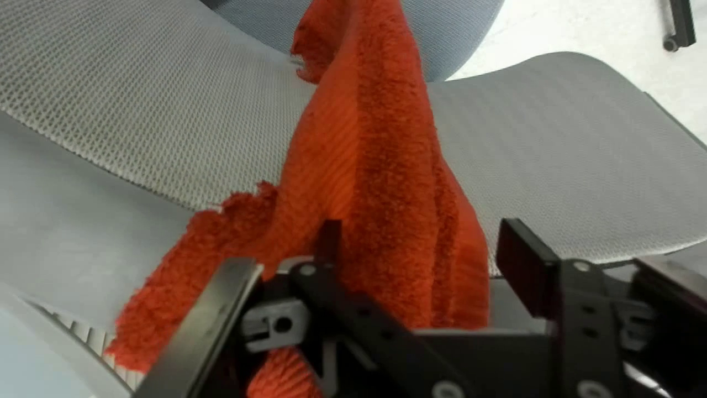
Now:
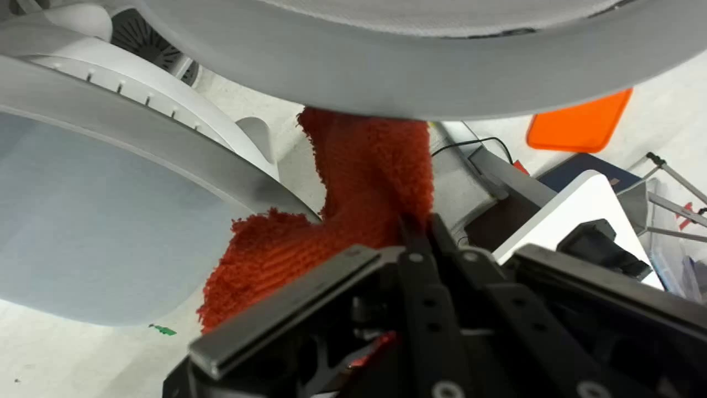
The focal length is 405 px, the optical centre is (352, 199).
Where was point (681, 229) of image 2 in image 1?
out of view
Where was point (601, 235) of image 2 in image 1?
out of view
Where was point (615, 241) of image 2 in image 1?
out of view
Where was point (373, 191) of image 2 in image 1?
moved
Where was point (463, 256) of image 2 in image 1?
on the gripper
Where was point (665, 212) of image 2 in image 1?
out of view
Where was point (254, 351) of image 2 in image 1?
on the gripper
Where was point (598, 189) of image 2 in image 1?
out of view
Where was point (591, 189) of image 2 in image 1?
out of view
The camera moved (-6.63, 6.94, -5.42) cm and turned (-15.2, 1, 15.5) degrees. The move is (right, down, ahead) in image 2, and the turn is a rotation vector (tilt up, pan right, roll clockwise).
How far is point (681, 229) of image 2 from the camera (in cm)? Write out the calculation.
In image 1: out of view, so can't triangulate
Depth by eye ~ 158.1 cm
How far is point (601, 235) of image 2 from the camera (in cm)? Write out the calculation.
In image 1: out of view, so can't triangulate
Depth by eye ~ 81.9 cm
